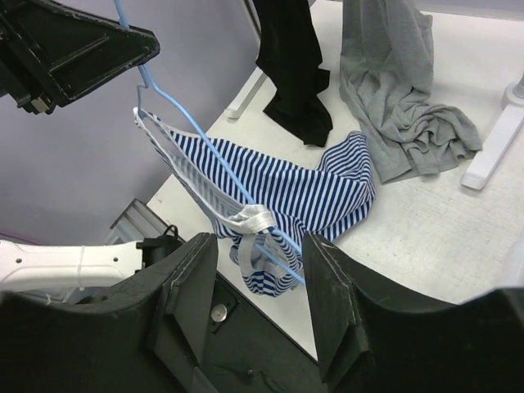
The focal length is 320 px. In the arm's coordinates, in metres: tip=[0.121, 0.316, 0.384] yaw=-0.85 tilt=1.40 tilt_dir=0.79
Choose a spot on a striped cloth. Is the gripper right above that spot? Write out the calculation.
Striped cloth: pixel (324, 200)
Going straight down, the gripper lands at: (364, 331)
Gap right in the image: about -0.023 m
Gap up in the image: about 0.180 m
Image right, in the arm's axes = (cos(yaw), sin(yaw)) = (cos(-0.85), sin(-0.85)) = (0.660, -0.751)
Image up, in the arm's axes = (-sin(yaw), cos(yaw)) = (0.751, 0.660)
Move = gap right * image right + gap up * image up = -0.023 * (0.660, -0.751) + 0.180 * (0.751, 0.660) = (0.120, 0.136) m
New position = tip + move = (0.121, 0.316) + (0.120, 0.136) = (0.241, 0.452) m
Distance to move = sqrt(0.120^2 + 0.136^2) = 0.181 m
Lined up (within 0.02 m)? 0.181 >= 0.02, so no
